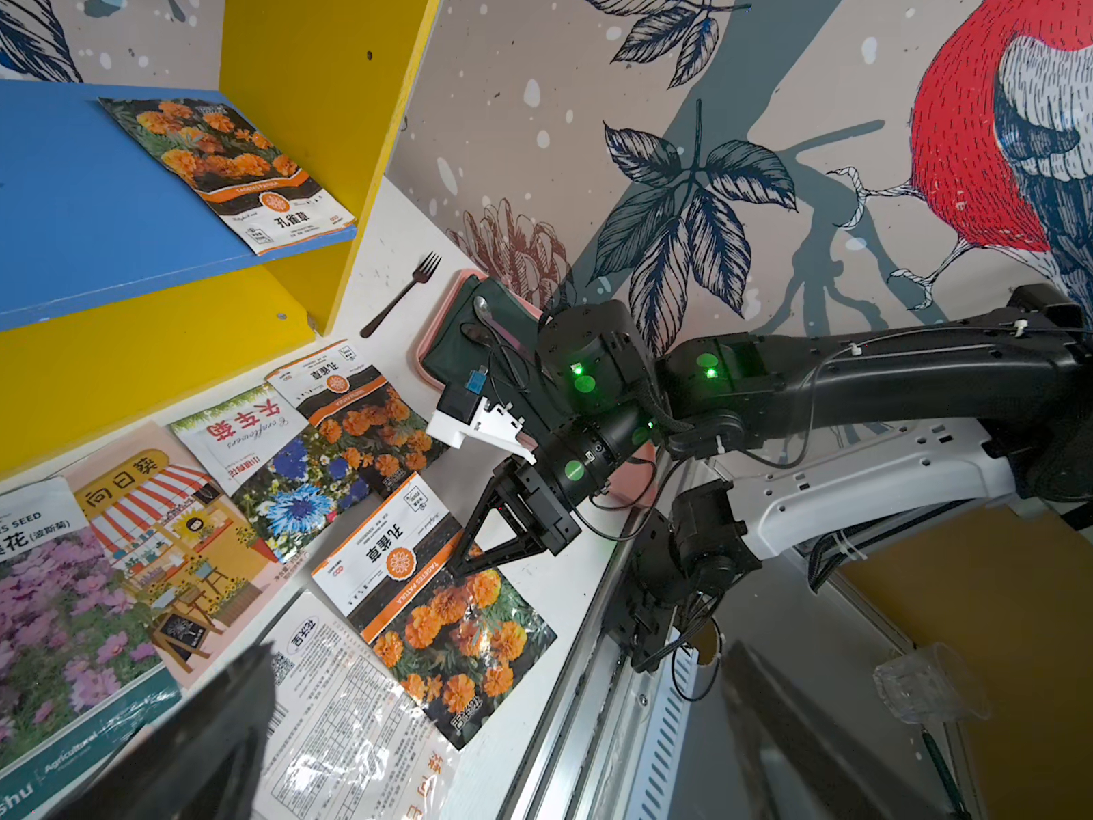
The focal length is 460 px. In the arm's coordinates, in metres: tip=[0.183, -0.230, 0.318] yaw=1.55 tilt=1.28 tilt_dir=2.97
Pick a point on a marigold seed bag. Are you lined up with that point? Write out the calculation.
Marigold seed bag: pixel (441, 609)
Going straight down, the gripper lands at: (273, 809)
Offset right in the picture ≈ 0.095 m
Offset up in the picture ≈ 0.128 m
Picture right, in the arm's axes = (cos(yaw), sin(yaw)) = (cos(1.55), sin(1.55)) = (0.021, 1.000)
Picture up, in the arm's axes = (-sin(yaw), cos(yaw)) = (-1.000, 0.021)
Move = offset right × picture right + offset up × picture up = 0.095 × (0.021, 1.000) + 0.128 × (-1.000, 0.021) = (-0.126, 0.098) m
New position = tip + move = (0.183, -0.230) + (-0.126, 0.098) = (0.057, -0.132) m
Length of the move = √((-0.126)² + 0.098²) = 0.160 m
Lined up (within 0.02 m)? 0.160 ≥ 0.02, so no
